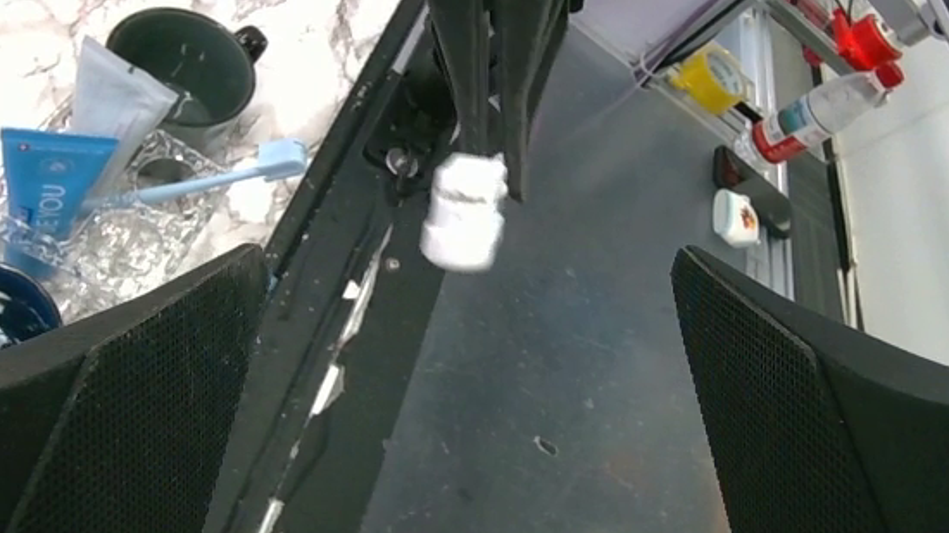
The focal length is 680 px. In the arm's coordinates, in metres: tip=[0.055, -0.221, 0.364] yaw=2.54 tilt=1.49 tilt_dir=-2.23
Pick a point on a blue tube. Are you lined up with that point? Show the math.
Blue tube: at (50, 169)
Going straight down, the gripper lands at: (468, 259)
Gap right in the image ≈ -0.099 m
Gap up in the image ≈ 0.112 m
Image right, in the arm's axes = (cos(yaw), sin(yaw)) = (cos(2.54), sin(2.54)) = (-0.824, 0.566)
Image up, in the arm's axes = (-sin(yaw), cos(yaw)) = (-0.566, -0.824)
Move = gap right × image right + gap up × image up = -0.099 × (-0.824, 0.566) + 0.112 × (-0.566, -0.824) = (0.018, -0.148) m
New position = tip + move = (0.055, -0.221) + (0.018, -0.148) = (0.073, -0.369) m
Distance to move = √(0.018² + (-0.148)²) = 0.149 m
Lined up (within 0.02 m)? 0.149 ≥ 0.02, so no
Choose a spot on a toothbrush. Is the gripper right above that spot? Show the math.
Toothbrush: at (280, 157)
Going straight down, the gripper lands at: (468, 259)
Gap right in the image ≈ 0.006 m (measured parallel to the ground, though from here the point appears left of the landing spot)
Gap up in the image ≈ 0.164 m
Image right, in the arm's axes = (cos(yaw), sin(yaw)) = (cos(2.54), sin(2.54)) = (-0.824, 0.566)
Image up, in the arm's axes = (-sin(yaw), cos(yaw)) = (-0.566, -0.824)
Move = gap right × image right + gap up × image up = 0.006 × (-0.824, 0.566) + 0.164 × (-0.566, -0.824) = (-0.098, -0.132) m
New position = tip + move = (0.055, -0.221) + (-0.098, -0.132) = (-0.043, -0.353) m
Distance to move = √((-0.098)² + (-0.132)²) = 0.164 m
Lined up (within 0.02 m)? 0.164 ≥ 0.02, so no
